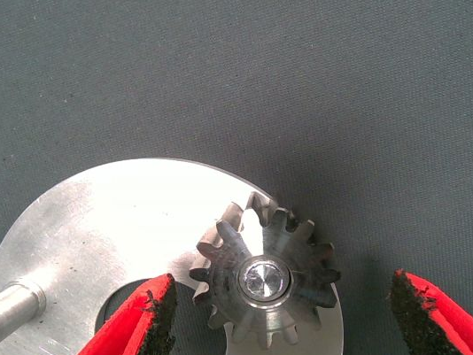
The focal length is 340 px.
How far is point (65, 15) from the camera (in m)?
0.117
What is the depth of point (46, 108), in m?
0.123
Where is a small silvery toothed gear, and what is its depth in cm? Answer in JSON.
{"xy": [260, 268], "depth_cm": 9.2}
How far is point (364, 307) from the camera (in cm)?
13.2
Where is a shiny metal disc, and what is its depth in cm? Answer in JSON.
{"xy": [122, 223], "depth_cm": 11.9}
